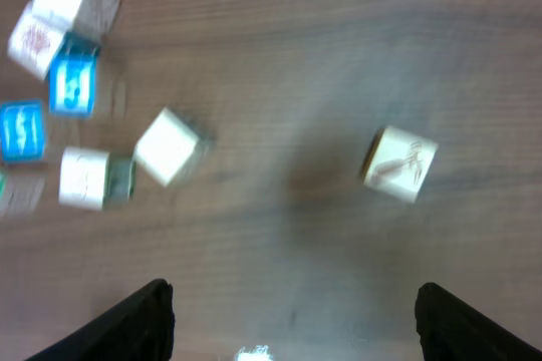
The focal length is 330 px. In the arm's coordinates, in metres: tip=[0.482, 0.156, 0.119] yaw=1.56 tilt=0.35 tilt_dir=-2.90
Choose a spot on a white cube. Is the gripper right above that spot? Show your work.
White cube: at (401, 153)
Spot straight below the gripper: (320, 215)
Offset right in the image ≈ 0.047 m
Offset up in the image ≈ 0.042 m
Image right, in the arm's axes = (cos(yaw), sin(yaw)) = (cos(1.56), sin(1.56)) = (0.011, 1.000)
Image up, in the arm's axes = (-sin(yaw), cos(yaw)) = (-1.000, 0.011)
Move = offset right · image right + offset up · image up = 0.047 · (0.011, 1.000) + 0.042 · (-1.000, 0.011) = (-0.041, 0.047) m
New position = tip + move = (0.482, 0.156) + (-0.041, 0.047) = (0.441, 0.203) m
Distance to move = √((-0.041)² + 0.047²) = 0.062 m
Lined up (within 0.02 m)? 0.062 ≥ 0.02, so no
